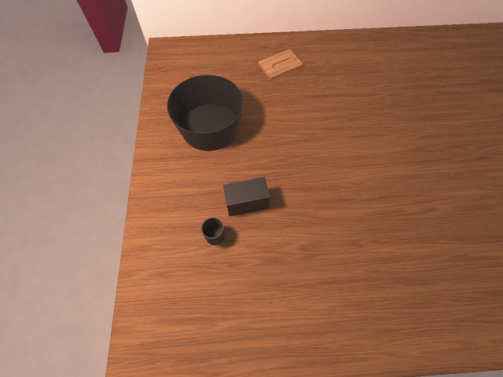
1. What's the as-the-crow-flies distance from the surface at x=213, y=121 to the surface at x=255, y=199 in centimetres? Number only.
23
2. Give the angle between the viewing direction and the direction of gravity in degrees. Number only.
27
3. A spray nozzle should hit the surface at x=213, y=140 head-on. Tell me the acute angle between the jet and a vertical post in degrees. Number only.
81
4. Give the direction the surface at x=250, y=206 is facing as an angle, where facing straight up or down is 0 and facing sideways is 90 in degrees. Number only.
90
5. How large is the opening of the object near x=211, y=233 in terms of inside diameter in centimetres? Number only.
3
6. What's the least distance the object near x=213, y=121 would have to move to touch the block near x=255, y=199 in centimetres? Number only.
10
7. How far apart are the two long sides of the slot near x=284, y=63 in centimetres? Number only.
2
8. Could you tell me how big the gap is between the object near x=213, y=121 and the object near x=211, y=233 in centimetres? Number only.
15
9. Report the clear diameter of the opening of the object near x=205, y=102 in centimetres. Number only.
14
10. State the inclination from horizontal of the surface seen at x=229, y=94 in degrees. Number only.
81
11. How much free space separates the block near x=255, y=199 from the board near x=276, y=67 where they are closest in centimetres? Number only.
29
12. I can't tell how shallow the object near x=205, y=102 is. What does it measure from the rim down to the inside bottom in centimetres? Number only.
7
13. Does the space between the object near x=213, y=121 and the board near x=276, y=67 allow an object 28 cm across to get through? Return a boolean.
false
